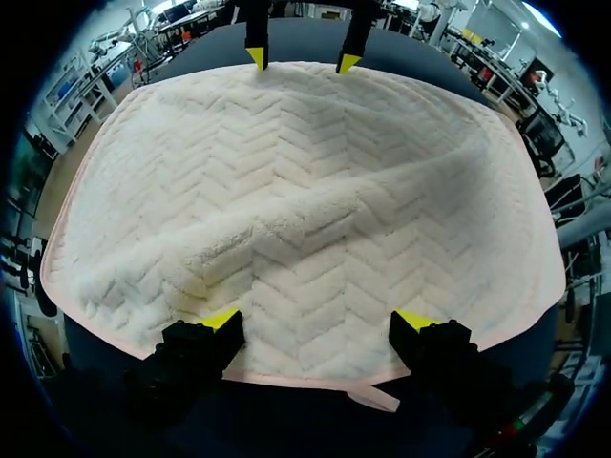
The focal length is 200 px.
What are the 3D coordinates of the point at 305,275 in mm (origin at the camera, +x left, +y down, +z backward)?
(4, 21, -106)

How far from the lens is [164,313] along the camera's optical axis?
0.286 ft

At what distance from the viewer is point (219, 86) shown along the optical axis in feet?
0.488

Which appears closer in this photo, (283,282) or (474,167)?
(283,282)

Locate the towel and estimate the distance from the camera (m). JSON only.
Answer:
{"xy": [302, 134], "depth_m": 0.134}

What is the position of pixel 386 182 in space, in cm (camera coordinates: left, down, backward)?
(-4.9, -3.6, -12.7)

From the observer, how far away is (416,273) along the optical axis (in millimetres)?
113

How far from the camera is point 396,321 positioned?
0.094 metres

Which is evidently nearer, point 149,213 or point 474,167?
point 149,213

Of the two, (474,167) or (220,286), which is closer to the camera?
(220,286)

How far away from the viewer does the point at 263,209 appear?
4.41 inches

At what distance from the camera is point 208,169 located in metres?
0.118

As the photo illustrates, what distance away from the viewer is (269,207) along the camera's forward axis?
4.44 inches

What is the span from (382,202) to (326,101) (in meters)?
0.105

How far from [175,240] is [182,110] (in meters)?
0.137

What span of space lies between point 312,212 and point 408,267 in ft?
0.220

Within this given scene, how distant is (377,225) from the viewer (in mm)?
118
